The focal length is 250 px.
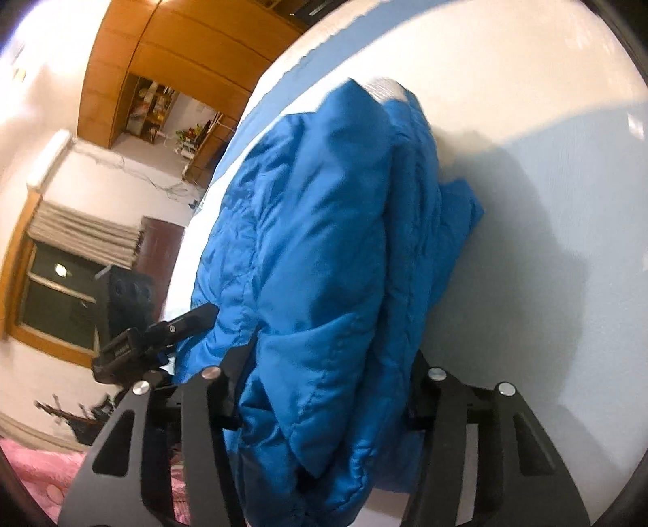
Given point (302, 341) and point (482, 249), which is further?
point (482, 249)

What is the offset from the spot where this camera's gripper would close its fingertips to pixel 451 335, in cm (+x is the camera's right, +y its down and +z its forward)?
(7.6, 0.5, 0.2)

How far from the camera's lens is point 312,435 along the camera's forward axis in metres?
0.067

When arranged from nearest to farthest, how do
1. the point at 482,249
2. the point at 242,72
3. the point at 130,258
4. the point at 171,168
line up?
the point at 482,249 < the point at 242,72 < the point at 130,258 < the point at 171,168

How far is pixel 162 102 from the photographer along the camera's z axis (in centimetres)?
204.3

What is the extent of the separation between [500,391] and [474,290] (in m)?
0.079

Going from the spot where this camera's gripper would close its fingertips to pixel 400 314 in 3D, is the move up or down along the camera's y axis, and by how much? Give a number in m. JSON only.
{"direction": "up", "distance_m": 0.020}

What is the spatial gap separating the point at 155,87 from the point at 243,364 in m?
3.337

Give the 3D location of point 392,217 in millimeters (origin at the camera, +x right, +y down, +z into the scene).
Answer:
(26, -18, 89)

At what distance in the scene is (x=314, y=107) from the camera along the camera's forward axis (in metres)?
0.344

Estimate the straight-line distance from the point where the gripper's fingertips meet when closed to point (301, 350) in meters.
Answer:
0.055

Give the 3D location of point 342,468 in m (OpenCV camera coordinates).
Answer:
(0.007, 0.073, 0.068)

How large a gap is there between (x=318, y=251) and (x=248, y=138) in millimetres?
594

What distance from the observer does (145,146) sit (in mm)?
2389

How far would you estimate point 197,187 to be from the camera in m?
2.860

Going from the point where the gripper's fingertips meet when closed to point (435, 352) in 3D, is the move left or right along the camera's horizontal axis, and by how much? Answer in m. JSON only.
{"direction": "right", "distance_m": 0.068}

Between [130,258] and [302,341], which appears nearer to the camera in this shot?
[302,341]

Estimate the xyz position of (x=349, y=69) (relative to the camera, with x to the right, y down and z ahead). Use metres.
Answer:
(0.042, -0.319, 0.307)

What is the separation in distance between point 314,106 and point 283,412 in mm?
412

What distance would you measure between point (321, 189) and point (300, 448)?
0.088 m

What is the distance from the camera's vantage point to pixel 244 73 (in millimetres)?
1590

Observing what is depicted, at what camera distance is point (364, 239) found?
0.082 m

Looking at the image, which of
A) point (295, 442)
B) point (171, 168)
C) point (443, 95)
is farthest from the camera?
point (171, 168)

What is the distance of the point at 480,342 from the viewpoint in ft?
0.383

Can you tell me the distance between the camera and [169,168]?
8.603 ft

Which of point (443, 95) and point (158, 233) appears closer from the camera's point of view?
point (443, 95)

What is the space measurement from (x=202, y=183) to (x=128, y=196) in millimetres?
1006
